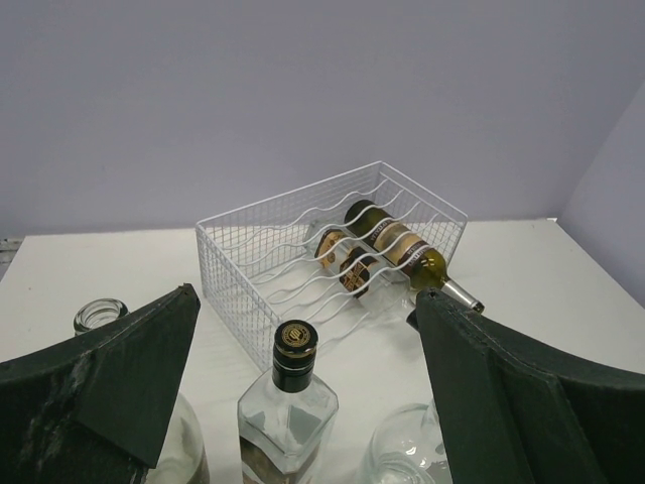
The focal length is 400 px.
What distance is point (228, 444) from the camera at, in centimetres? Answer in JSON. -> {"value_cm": 46.4}
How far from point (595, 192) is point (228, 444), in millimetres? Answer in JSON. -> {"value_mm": 880}
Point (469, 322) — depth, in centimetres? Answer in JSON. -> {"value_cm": 10.5}
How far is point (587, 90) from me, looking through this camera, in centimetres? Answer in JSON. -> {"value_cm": 73.1}
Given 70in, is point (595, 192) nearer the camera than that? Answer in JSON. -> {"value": true}
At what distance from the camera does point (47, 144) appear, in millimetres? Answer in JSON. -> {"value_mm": 600}
